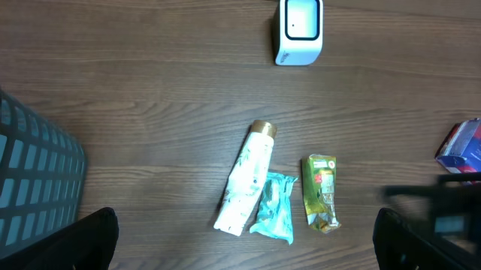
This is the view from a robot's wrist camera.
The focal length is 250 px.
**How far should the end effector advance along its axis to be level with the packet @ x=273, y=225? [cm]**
Around 24.2 centimeters

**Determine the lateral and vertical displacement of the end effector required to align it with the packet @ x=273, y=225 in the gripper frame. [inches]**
2.1 inches right and 10.1 inches down

